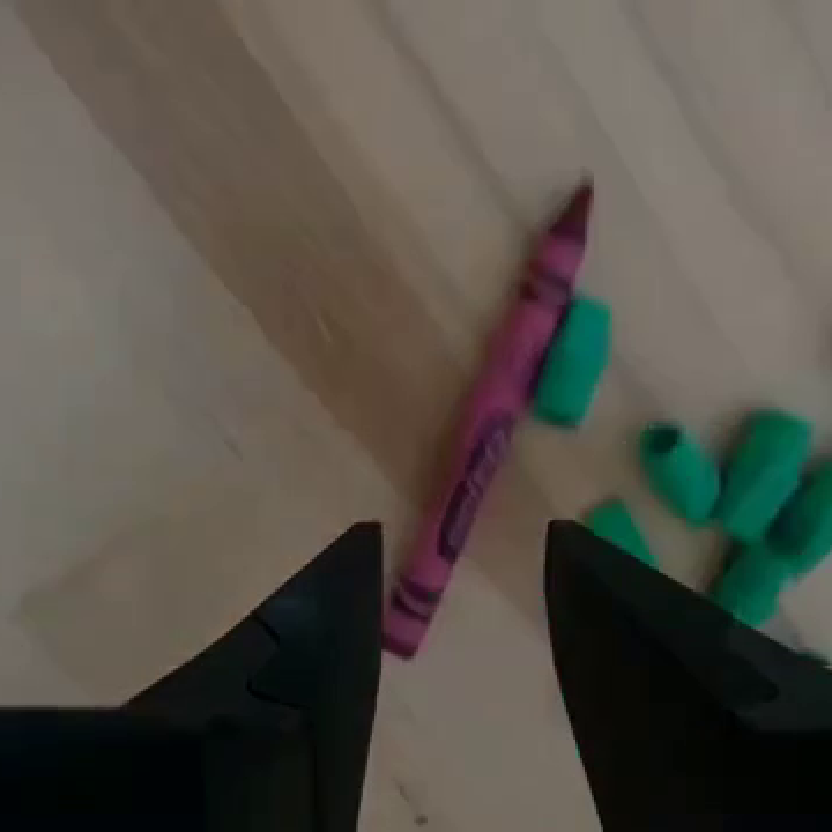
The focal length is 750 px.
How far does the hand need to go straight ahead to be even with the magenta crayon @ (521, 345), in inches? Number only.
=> 1.3
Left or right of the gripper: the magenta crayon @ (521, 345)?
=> right
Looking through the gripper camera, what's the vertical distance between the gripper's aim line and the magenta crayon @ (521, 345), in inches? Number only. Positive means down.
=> -0.8
